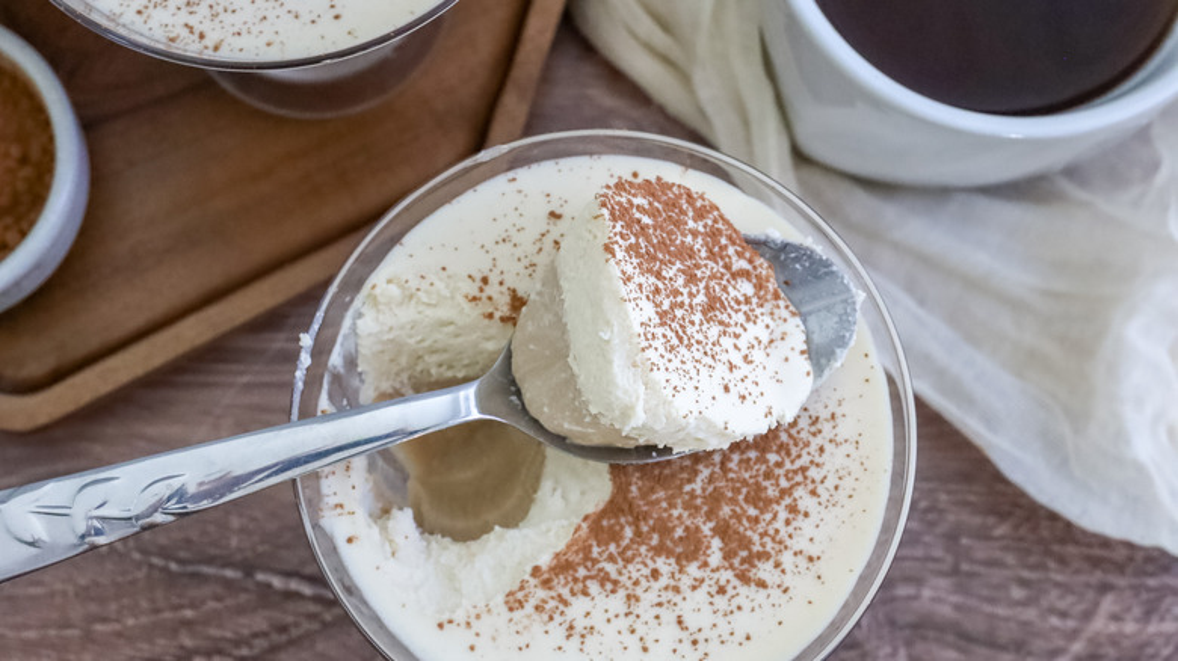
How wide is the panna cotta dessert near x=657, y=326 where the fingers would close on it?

Something like 0.040 metres.

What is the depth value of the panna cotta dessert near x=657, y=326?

About 0.221 metres from the camera.

